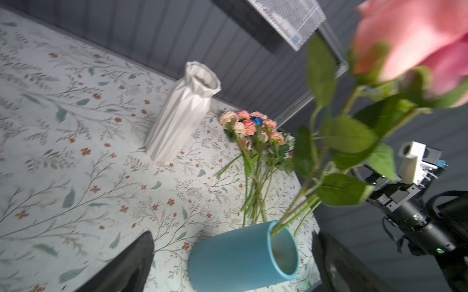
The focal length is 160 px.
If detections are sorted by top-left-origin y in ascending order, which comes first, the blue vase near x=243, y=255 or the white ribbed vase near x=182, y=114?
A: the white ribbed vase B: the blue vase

A

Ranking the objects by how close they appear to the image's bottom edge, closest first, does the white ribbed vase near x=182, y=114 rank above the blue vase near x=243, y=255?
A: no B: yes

A

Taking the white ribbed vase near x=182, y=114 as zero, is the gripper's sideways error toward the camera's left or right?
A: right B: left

A

